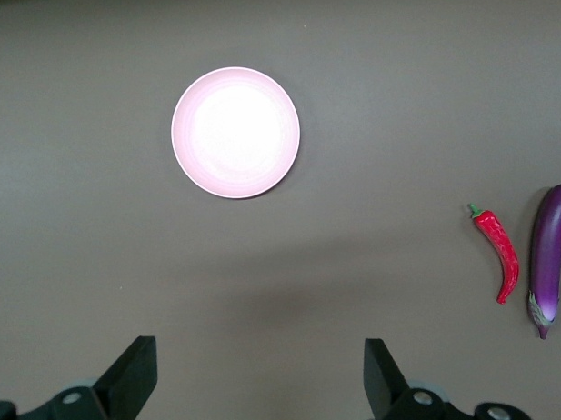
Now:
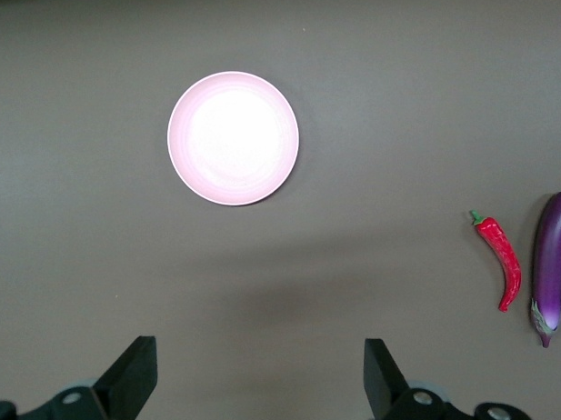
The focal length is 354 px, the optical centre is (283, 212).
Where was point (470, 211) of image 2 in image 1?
[468, 204]
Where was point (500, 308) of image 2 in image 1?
[498, 301]
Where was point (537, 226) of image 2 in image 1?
[535, 220]
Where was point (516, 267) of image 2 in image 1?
[514, 260]
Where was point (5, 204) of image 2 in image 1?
[13, 197]
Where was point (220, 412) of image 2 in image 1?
[222, 402]
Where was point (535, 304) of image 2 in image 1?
[532, 296]
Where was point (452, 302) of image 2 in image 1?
[451, 294]
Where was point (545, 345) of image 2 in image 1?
[543, 336]
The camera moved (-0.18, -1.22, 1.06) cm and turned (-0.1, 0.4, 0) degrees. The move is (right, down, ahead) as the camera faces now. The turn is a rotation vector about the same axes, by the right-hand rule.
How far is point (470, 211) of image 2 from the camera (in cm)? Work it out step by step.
In image 1: (468, 204)
Lens distortion: small
With the camera's turn undone = (468, 204) rotated by (0.1, -0.4, 0) degrees = (465, 203)
Parallax in y = 203 − 211 = -8 px, too small to triangulate
Depth by eye ≈ 55.2 cm
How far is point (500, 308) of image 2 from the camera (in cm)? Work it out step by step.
In image 1: (498, 301)
Lens distortion: small
With the camera's turn undone = (498, 301) rotated by (0.1, -0.4, 0) degrees = (495, 300)
Parallax in y = 300 − 308 = -8 px, too small to triangulate
Depth by eye ≈ 56.5 cm
